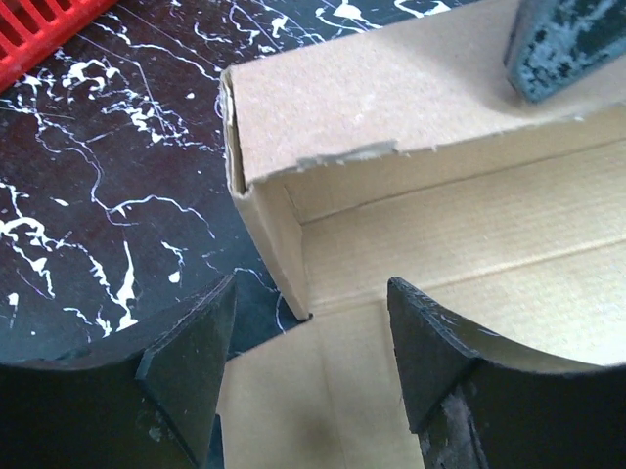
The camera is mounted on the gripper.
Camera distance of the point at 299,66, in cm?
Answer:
Maybe 11.4cm.
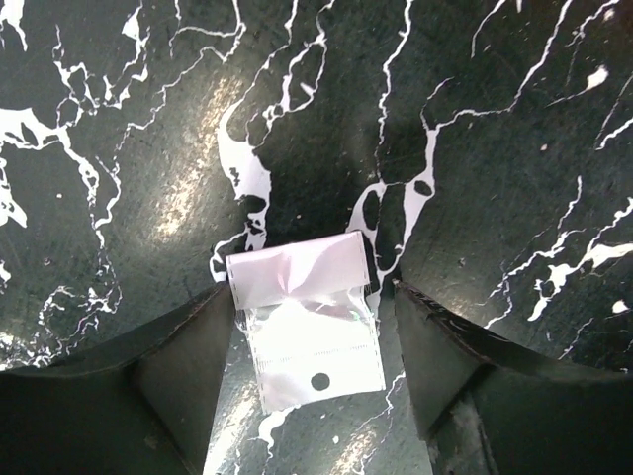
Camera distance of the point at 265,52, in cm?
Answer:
Maybe 12.4cm.
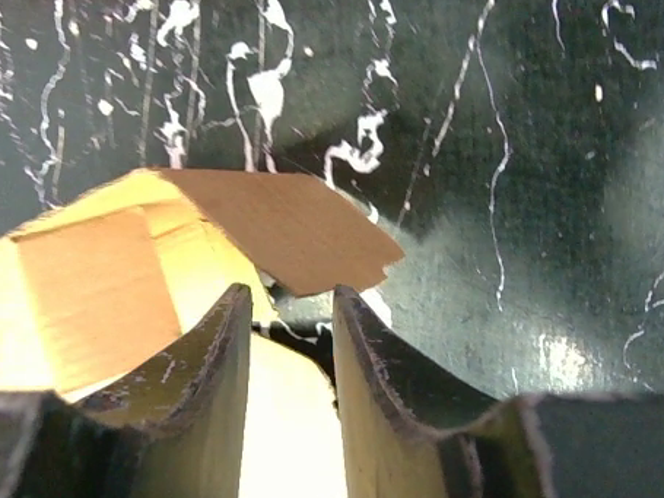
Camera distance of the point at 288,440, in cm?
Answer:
Maybe 25.5cm.
